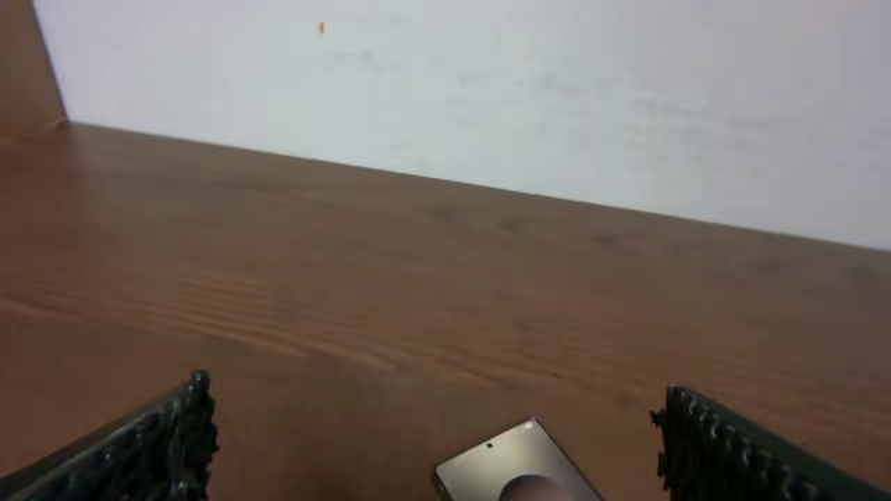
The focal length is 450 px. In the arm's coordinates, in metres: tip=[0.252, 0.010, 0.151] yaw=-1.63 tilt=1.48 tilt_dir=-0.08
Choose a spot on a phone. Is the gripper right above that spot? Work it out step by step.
Phone: at (518, 468)
Going straight down, the gripper lands: below the picture
Offset right in the picture ≈ 0.064 m
Offset up in the picture ≈ 0.091 m
Picture right, in the arm's axes = (cos(yaw), sin(yaw)) = (cos(-1.63), sin(-1.63)) = (-0.059, -0.998)
Picture up, in the arm's axes = (-sin(yaw), cos(yaw)) = (0.998, -0.059)
Move = offset right × picture right + offset up × picture up = 0.064 × (-0.059, -0.998) + 0.091 × (0.998, -0.059) = (0.087, -0.069) m
Goal = tip + move = (0.252, 0.010) + (0.087, -0.069) = (0.339, -0.059) m
Distance to move = √(0.087² + (-0.069)²) = 0.111 m
Lined up (within 0.02 m)? 0.111 ≥ 0.02, so no
